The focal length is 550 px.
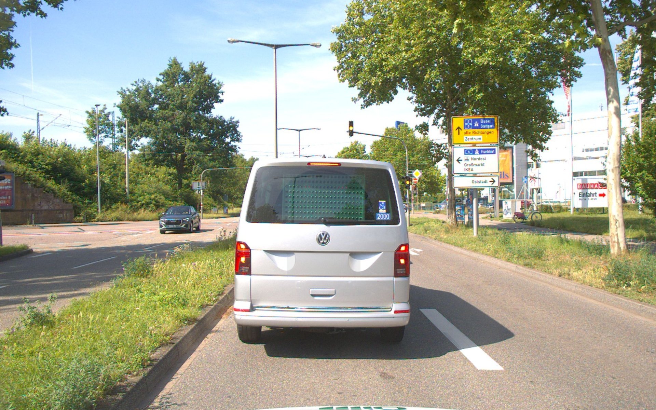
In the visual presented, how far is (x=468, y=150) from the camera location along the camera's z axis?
2344 cm

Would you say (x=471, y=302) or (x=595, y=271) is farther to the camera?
(x=595, y=271)

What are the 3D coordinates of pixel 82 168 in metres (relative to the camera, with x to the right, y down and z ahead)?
(-25.23, -3.19, 55.38)

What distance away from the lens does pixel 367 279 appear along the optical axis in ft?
17.6

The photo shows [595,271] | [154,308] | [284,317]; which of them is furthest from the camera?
[595,271]

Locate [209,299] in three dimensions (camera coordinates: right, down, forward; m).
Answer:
(-1.70, 1.27, 7.54)

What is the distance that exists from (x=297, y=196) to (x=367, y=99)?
21040mm

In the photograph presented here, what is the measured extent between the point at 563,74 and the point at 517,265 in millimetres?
15363

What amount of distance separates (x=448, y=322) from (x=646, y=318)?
2.82 meters

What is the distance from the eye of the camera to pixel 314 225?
541cm

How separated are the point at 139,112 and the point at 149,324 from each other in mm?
76115

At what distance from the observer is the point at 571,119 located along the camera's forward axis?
3872 cm

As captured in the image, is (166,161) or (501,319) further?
(166,161)

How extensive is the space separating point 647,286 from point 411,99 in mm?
22475

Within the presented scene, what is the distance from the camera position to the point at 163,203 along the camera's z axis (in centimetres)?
5910

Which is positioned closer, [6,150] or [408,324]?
[408,324]

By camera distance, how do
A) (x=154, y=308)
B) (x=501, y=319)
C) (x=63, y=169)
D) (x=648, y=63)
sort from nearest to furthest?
(x=154, y=308) < (x=501, y=319) < (x=648, y=63) < (x=63, y=169)

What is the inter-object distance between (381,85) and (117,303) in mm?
19847

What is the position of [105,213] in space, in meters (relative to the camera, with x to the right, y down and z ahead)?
(-21.32, 1.05, 51.53)

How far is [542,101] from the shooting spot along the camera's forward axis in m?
22.7

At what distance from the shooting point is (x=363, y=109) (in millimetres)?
25701

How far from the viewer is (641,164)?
23064mm

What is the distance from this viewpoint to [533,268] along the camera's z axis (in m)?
12.3
